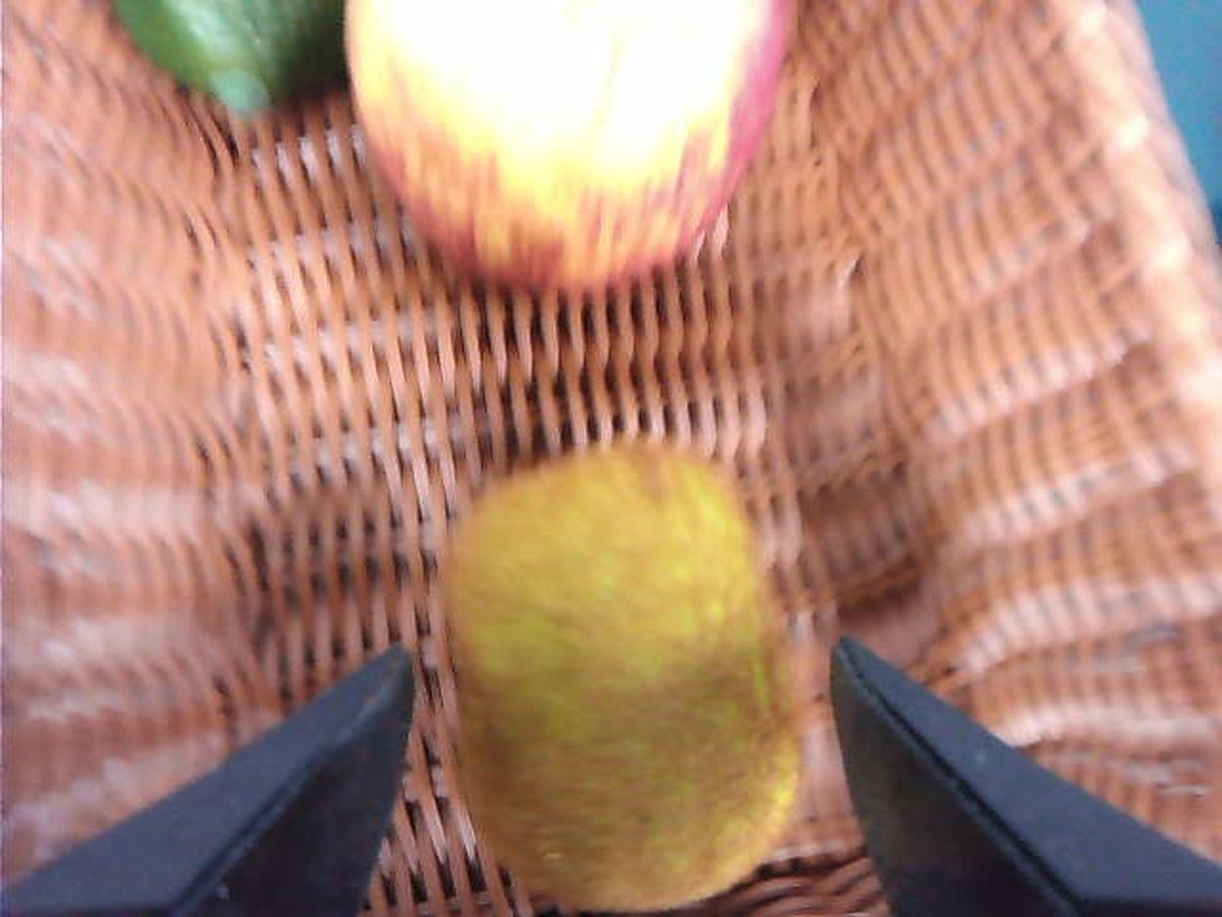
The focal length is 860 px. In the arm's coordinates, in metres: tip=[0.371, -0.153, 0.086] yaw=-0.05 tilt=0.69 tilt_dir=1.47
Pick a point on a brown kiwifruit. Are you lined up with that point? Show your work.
Brown kiwifruit: pixel (621, 669)
Going straight down, the gripper lands at: (632, 668)
Error right in the picture ~ -0.002 m
Error up in the picture ~ 0.000 m
Picture right, in the arm's axes = (cos(yaw), sin(yaw)) = (cos(-0.05), sin(-0.05)) = (0.999, -0.050)
Picture up, in the arm's axes = (-sin(yaw), cos(yaw)) = (0.050, 0.999)
Move = error right * picture right + error up * picture up = -0.002 * (0.999, -0.050) + 0.000 * (0.050, 0.999) = (-0.002, 0.000) m
Goal = tip + move = (0.371, -0.153) + (-0.002, 0.000) = (0.369, -0.153) m
Distance to move = sqrt((-0.002)**2 + 0.000**2) = 0.002 m
Lined up (within 0.02 m)? 0.002 < 0.02, so yes
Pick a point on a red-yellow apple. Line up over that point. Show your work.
Red-yellow apple: pixel (564, 115)
Going straight down, the gripper lands at: (632, 668)
Error right in the picture ~ -0.010 m
Error up in the picture ~ 0.073 m
Picture right, in the arm's axes = (cos(yaw), sin(yaw)) = (cos(-0.05), sin(-0.05)) = (0.999, -0.050)
Picture up, in the arm's axes = (-sin(yaw), cos(yaw)) = (0.050, 0.999)
Move = error right * picture right + error up * picture up = -0.010 * (0.999, -0.050) + 0.073 * (0.050, 0.999) = (-0.006, 0.073) m
Goal = tip + move = (0.371, -0.153) + (-0.006, 0.073) = (0.365, -0.080) m
Distance to move = sqrt((-0.006)**2 + 0.073**2) = 0.073 m
Already lined up (within 0.02 m)? 0.073 >= 0.02, so no
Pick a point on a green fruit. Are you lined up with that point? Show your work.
Green fruit: pixel (251, 46)
Going straight down, the gripper lands at: (632, 668)
Error right in the picture ~ -0.065 m
Error up in the picture ~ 0.107 m
Picture right, in the arm's axes = (cos(yaw), sin(yaw)) = (cos(-0.05), sin(-0.05)) = (0.999, -0.050)
Picture up, in the arm's axes = (-sin(yaw), cos(yaw)) = (0.050, 0.999)
Move = error right * picture right + error up * picture up = -0.065 * (0.999, -0.050) + 0.107 * (0.050, 0.999) = (-0.060, 0.110) m
Goal = tip + move = (0.371, -0.153) + (-0.060, 0.110) = (0.311, -0.043) m
Distance to move = sqrt((-0.060)**2 + 0.110**2) = 0.125 m
Lined up (within 0.02 m)? 0.125 >= 0.02, so no
